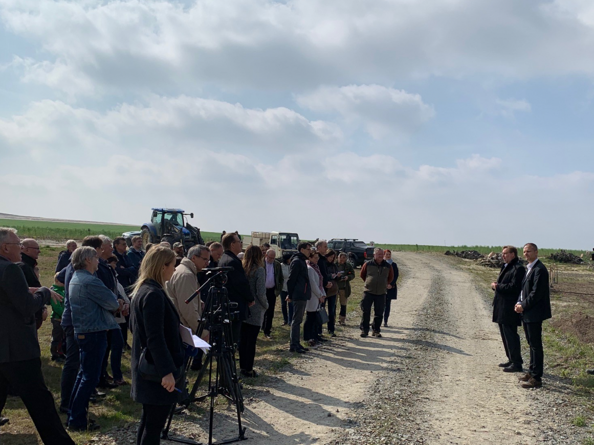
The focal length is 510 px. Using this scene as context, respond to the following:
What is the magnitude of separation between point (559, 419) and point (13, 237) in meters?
6.39

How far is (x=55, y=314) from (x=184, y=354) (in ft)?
14.4

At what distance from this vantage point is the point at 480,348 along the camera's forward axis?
10.2 meters

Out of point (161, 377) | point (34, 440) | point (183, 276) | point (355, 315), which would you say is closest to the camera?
point (161, 377)

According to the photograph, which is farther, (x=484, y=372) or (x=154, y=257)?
(x=484, y=372)

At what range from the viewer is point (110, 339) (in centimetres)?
722

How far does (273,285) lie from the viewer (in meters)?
10.2

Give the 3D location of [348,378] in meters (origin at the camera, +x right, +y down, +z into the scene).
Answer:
(0.80, 2.44, 7.76)

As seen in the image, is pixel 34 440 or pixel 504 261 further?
pixel 504 261

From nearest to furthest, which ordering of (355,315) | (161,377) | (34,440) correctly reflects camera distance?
(161,377), (34,440), (355,315)

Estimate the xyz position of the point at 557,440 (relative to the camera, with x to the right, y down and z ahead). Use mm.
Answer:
(2882, 2413, 5395)

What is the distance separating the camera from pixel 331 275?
11.9 metres

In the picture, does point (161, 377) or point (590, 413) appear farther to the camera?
point (590, 413)

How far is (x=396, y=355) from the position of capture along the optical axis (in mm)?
9371

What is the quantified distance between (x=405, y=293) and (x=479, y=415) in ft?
46.2

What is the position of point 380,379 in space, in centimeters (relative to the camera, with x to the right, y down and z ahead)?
(130, 244, 771)

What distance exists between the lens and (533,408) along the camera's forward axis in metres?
6.48

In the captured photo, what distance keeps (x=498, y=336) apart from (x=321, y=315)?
421 centimetres

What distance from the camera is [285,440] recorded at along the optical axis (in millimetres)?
5298

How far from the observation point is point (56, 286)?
24.7 ft

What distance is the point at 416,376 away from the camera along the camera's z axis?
25.9ft

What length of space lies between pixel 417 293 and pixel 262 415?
15.2 metres

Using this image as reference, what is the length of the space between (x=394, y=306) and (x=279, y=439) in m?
11.5
